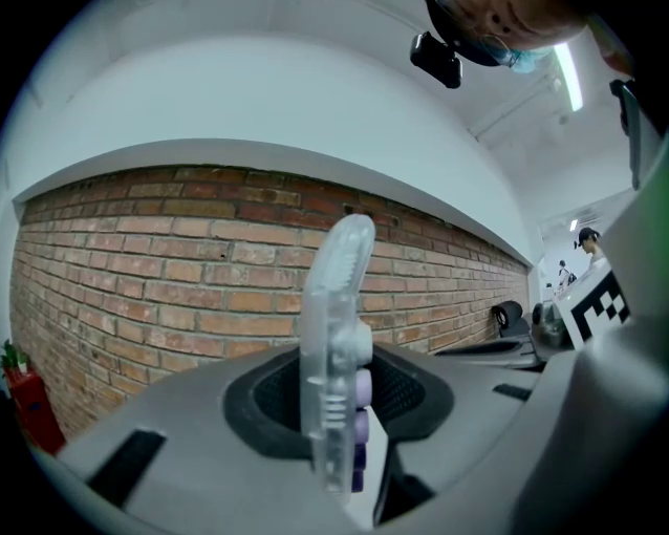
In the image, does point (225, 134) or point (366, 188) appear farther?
point (366, 188)

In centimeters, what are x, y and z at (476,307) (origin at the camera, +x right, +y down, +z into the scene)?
(76.8, 22.0, 67.3)

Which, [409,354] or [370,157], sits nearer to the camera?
[409,354]

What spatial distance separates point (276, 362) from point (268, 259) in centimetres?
33.9

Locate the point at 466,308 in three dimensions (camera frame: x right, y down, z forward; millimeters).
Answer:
(644, 204, 631)

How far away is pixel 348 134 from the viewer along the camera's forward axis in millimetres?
361

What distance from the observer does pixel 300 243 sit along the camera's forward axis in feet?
1.353

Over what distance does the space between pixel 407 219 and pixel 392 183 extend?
0.670 feet

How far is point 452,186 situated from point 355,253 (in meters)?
0.720

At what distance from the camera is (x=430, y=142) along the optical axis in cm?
53.9

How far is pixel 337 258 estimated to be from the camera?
0.085m

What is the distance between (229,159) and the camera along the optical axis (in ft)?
1.026

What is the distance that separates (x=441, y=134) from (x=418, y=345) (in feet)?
3.509

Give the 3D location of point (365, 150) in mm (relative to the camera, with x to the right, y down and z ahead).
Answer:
(84, -319, 369)

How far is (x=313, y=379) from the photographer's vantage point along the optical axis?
7.3cm

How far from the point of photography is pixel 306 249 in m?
0.416

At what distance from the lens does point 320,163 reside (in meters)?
0.351

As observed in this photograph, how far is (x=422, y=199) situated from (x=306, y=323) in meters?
0.562

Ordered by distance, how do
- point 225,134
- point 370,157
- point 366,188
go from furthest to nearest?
point 366,188 → point 370,157 → point 225,134

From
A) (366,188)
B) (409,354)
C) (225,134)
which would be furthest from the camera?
(366,188)

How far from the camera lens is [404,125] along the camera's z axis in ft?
1.612

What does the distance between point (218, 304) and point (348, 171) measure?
463mm
